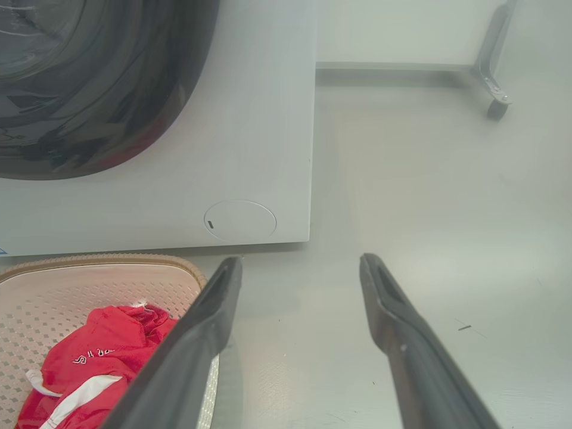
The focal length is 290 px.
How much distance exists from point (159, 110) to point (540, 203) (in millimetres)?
602

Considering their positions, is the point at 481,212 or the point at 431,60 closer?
the point at 481,212

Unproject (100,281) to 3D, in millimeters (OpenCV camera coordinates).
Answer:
(-251, 91, 400)

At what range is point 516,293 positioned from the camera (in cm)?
40.0

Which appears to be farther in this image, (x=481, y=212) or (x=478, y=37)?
(x=478, y=37)

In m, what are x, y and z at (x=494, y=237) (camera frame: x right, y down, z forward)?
(0.347, 0.038, 0.472)

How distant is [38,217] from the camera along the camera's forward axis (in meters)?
0.452

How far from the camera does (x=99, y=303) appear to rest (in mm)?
419

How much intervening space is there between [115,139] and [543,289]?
0.577 m

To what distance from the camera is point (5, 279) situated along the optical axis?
382 mm

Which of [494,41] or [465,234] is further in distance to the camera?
[494,41]

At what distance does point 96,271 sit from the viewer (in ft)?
1.287

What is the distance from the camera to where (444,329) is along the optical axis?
0.394 meters

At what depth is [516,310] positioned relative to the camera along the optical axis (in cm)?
38.4

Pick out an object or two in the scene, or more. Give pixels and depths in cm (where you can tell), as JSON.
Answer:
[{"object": "white washing machine", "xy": [249, 149]}, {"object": "wheeled frame leg", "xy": [491, 89]}, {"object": "basket", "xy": [94, 280], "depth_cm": 40.0}]

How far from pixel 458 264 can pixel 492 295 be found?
6.6 cm

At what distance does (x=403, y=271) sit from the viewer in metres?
0.472

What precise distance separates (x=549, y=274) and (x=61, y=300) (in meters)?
0.712
